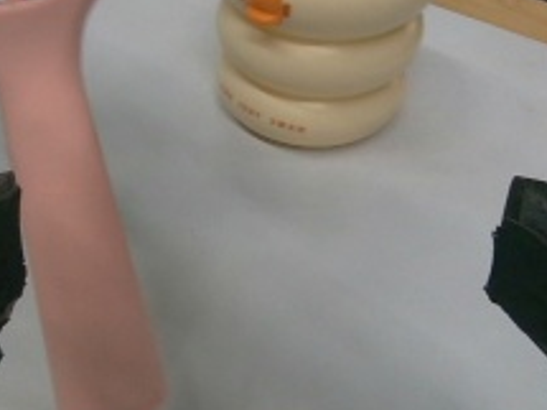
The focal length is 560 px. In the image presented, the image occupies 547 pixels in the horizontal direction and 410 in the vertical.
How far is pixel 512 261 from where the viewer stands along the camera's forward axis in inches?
3.64

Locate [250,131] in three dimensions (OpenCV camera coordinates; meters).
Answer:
(-0.013, -0.040, 0.298)

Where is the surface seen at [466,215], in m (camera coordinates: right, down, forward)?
(0.088, 0.004, 0.272)

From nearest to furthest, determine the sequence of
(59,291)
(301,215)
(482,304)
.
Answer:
(59,291), (482,304), (301,215)

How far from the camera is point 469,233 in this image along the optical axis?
0.869 feet

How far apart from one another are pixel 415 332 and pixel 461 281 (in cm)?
3.4

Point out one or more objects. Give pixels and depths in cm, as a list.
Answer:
- brush handle [75, 238]: 13.6 cm

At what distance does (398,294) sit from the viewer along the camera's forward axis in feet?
0.790

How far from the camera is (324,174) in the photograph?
28.2 centimetres

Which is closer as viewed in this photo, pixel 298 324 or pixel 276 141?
pixel 298 324

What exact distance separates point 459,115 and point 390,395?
0.559ft

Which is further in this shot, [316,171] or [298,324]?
[316,171]

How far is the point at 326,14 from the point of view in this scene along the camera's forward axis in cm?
22.4

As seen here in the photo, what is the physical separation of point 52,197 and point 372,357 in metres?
0.141

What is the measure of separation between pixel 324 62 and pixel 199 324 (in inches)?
4.88

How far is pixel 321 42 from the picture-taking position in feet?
0.789

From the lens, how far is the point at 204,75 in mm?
328

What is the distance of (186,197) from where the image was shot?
265 millimetres
